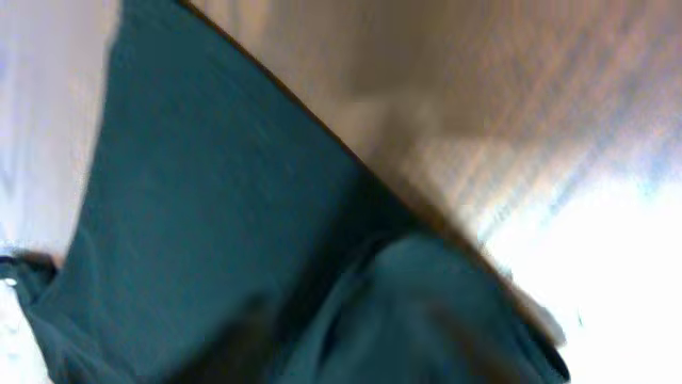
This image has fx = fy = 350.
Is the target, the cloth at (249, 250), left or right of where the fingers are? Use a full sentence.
To center on the cloth at (249, 250), the arm must translate left.
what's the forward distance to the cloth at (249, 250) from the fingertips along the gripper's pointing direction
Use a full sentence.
Measured along the approach axis, the fingertips are short of the cloth at (249, 250) by 10.5 cm.
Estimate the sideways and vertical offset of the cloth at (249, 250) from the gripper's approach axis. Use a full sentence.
To center the cloth at (249, 250) on the tool axis, the gripper moves 5.4 cm left and 5.0 cm down.
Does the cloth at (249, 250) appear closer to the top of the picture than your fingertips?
Yes.
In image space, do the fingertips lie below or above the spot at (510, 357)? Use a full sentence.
In the image, the fingertips are above the spot at (510, 357).
